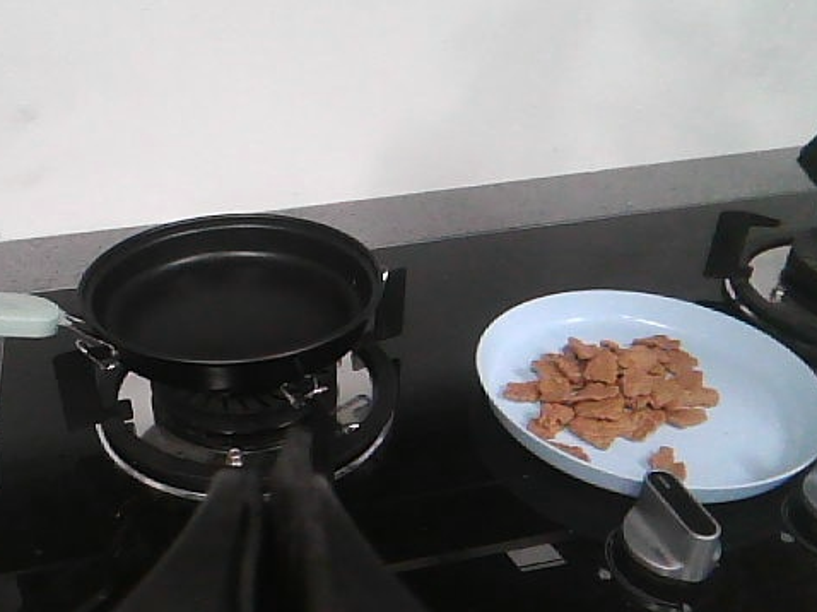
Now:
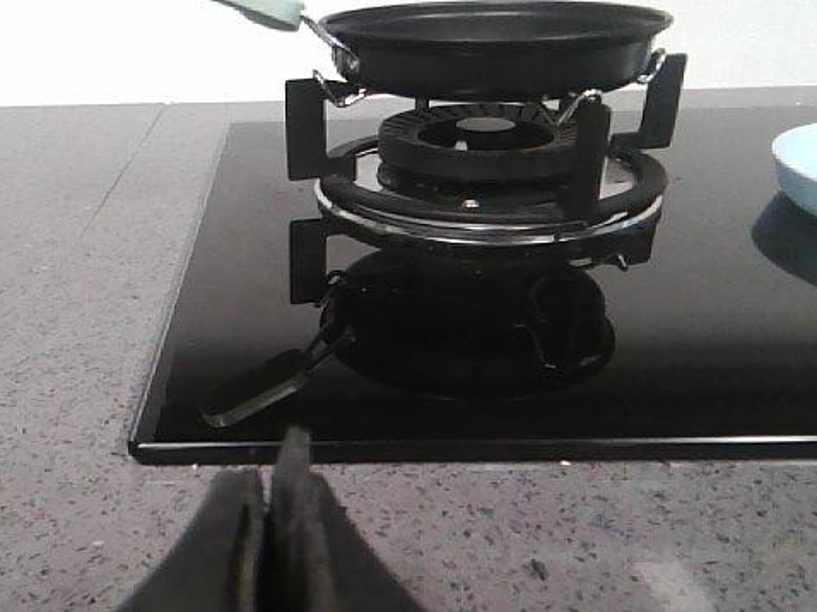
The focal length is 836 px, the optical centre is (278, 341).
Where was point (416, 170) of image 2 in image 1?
[186, 419]
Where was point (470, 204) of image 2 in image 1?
[235, 457]
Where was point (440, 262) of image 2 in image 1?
hidden
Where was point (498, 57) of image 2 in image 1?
[238, 372]
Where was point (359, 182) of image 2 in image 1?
[137, 420]
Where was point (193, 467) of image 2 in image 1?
out of view
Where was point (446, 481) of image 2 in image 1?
out of view
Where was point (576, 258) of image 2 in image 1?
hidden
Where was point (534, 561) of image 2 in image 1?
out of view
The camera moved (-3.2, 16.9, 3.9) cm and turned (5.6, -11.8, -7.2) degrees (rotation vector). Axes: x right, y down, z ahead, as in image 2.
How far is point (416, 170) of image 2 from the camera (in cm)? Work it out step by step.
Same point in image 1: (186, 419)
Lens distortion: small
Without the rotation = (186, 419) rotated by (-5.6, 11.8, 7.2) degrees = (344, 501)
Parallax in y = 501 − 170 = 331 px
Pixels from centre = 501 − 341 = 160 px
Depth = (focal length × move down − pixels from centre × move ahead) / parallax = (836 × 16.9 − 160 × 3.9) / 331 = (14128.4 − 624) / 331 = 13504.4 / 331 = 40.8 cm
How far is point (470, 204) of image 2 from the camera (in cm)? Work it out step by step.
Same point in image 1: (235, 457)
Lens distortion: small
Without the rotation = (235, 457) rotated by (-5.6, 11.8, 7.2) degrees = (389, 548)
Parallax in y = 548 − 204 = 344 px
Pixels from centre = 548 − 341 = 207 px
Depth = (focal length × move down − pixels from centre × move ahead) / parallax = (836 × 16.9 − 207 × 3.9) / 344 = (14128.4 − 807.3) / 344 = 13321.1 / 344 = 38.7 cm
